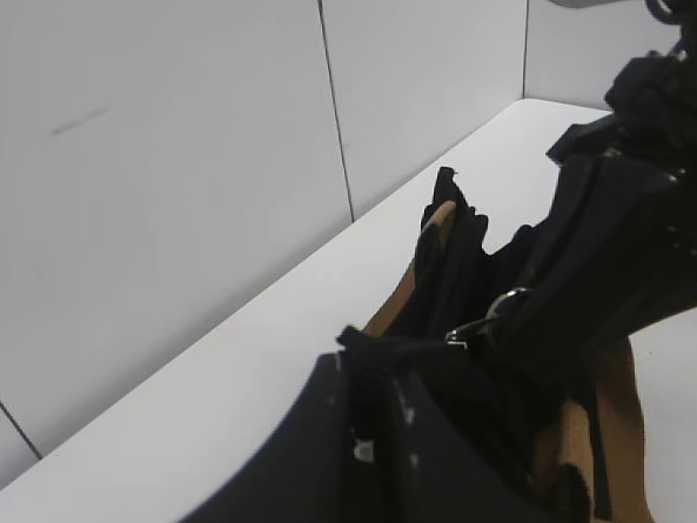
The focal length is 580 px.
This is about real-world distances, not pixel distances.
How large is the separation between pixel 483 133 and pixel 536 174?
0.123 meters

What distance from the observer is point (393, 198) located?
2.129 ft

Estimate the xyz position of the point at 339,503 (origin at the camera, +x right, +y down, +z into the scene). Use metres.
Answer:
(-0.001, 0.029, 0.070)

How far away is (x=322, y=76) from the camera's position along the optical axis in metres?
0.536

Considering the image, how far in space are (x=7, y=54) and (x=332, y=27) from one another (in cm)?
27.7

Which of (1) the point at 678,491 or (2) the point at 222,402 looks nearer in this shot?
(1) the point at 678,491

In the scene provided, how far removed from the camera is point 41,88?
360 millimetres

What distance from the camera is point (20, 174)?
36.7cm

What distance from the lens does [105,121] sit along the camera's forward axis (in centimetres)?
39.6

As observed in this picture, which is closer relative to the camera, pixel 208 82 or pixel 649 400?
pixel 649 400

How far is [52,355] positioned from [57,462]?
0.075 meters

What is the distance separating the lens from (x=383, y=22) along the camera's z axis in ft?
1.883

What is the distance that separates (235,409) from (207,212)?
0.163 meters

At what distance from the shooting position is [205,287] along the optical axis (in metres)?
0.509

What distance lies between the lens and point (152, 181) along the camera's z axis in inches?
17.23

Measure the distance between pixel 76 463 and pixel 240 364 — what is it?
13.1 cm

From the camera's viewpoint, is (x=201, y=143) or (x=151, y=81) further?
(x=201, y=143)

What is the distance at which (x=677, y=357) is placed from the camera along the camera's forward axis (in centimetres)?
42.6

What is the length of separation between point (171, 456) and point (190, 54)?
0.953ft

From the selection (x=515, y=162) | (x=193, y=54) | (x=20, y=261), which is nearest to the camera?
(x=20, y=261)

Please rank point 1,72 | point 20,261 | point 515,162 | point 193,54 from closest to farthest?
point 1,72
point 20,261
point 193,54
point 515,162

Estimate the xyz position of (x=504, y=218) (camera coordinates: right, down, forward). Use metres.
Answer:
(0.161, -0.045, 0.594)

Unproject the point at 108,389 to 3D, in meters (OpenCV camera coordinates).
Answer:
(-0.190, 0.102, 0.468)
